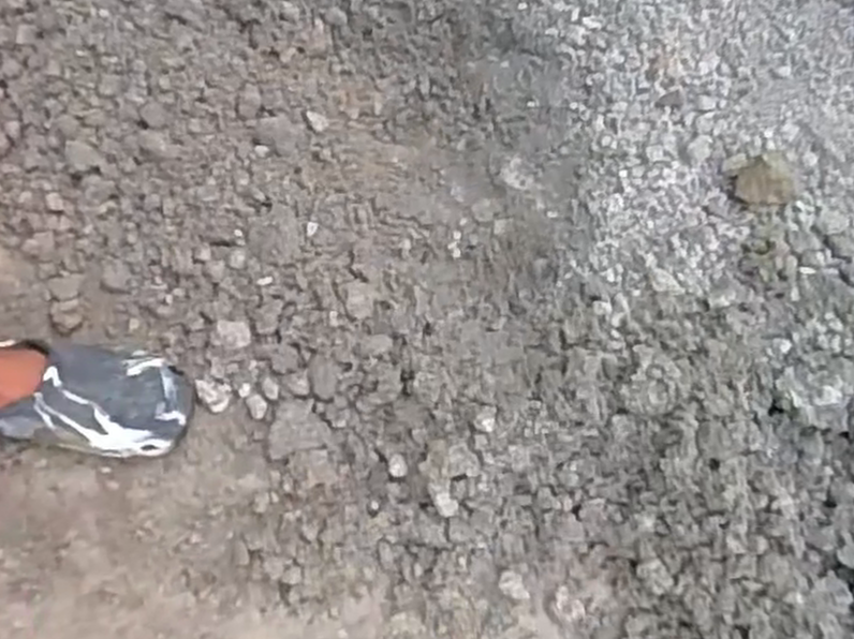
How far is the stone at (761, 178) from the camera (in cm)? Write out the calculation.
Endpoints: (733, 183), (796, 183)
Actual size ≈ 6.1 cm
Size in pixels = 796 - 733 = 63 px
Focal length ≈ 850 px
Distance from the camera = focal length · actual size / size in pixels = 850 · 6.1 / 63 = 82.3 cm
